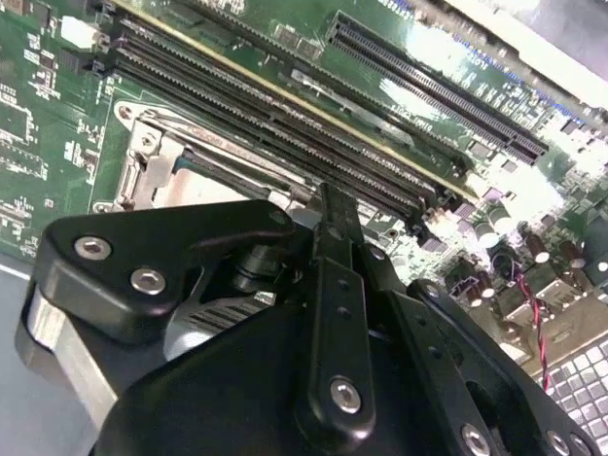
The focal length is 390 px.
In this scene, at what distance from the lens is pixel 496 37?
6.8cm

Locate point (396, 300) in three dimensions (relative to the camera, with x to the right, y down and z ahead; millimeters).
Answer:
(24, 19, 100)

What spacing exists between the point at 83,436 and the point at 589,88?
0.225 meters

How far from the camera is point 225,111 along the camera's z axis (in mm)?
151

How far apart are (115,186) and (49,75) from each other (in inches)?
2.04

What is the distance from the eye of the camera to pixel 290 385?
2.77 inches

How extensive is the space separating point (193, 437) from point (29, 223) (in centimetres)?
19.5

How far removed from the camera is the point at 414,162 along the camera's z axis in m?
0.123

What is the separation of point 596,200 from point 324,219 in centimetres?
12.1

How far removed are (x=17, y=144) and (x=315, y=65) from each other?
0.457 feet

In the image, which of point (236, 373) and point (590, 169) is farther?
point (590, 169)

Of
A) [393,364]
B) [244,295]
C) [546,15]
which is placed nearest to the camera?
[546,15]

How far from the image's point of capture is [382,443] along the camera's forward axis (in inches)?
2.63

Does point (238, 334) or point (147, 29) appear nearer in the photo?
point (238, 334)

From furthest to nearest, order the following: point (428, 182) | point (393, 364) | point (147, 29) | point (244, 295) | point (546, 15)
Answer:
point (428, 182) > point (147, 29) > point (244, 295) > point (393, 364) > point (546, 15)

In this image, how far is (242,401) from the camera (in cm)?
6.4

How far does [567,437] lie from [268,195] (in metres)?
0.127

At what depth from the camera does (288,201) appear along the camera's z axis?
0.558ft

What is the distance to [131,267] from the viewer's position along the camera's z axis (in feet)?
0.240

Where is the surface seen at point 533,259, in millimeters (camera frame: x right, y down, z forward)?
(101, 14, 168)

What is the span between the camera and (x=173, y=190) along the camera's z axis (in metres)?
0.170

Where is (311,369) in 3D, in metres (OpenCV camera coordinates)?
(0.001, 0.025, 0.067)

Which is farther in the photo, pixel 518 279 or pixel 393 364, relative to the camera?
pixel 518 279
